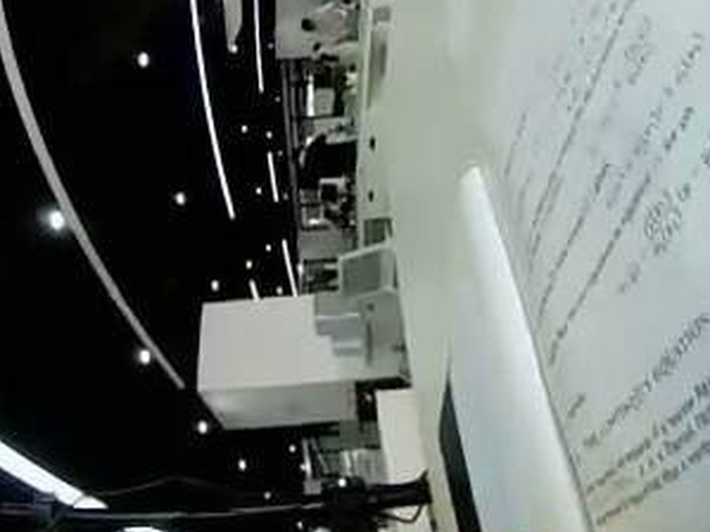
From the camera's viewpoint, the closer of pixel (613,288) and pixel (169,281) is pixel (613,288).
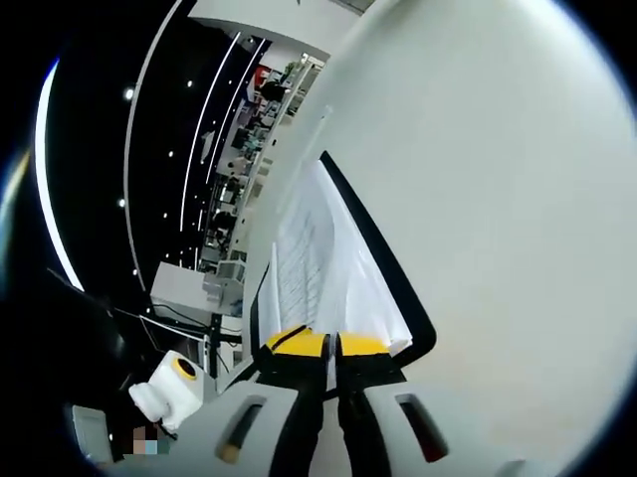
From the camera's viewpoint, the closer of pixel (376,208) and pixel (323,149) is pixel (376,208).
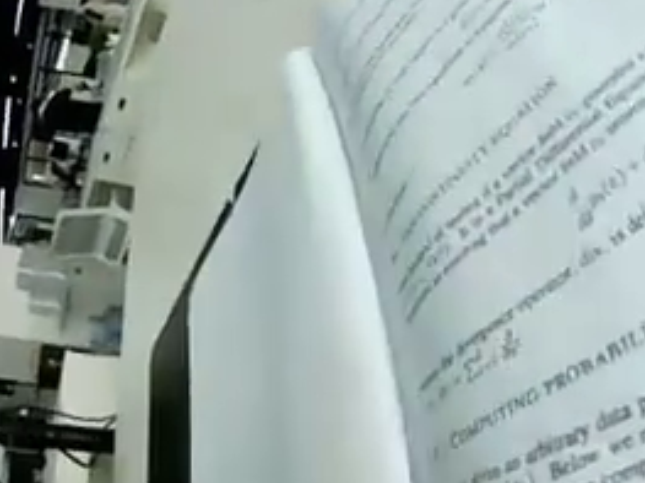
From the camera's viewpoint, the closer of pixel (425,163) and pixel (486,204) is pixel (486,204).
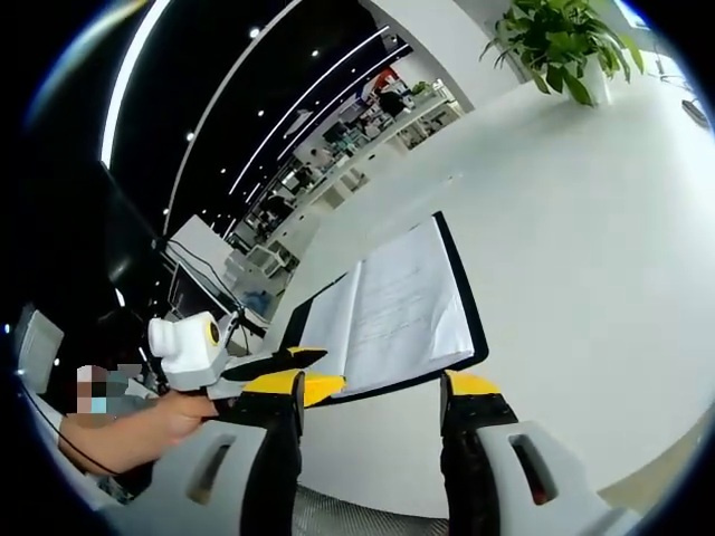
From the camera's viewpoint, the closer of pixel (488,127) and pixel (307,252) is pixel (488,127).
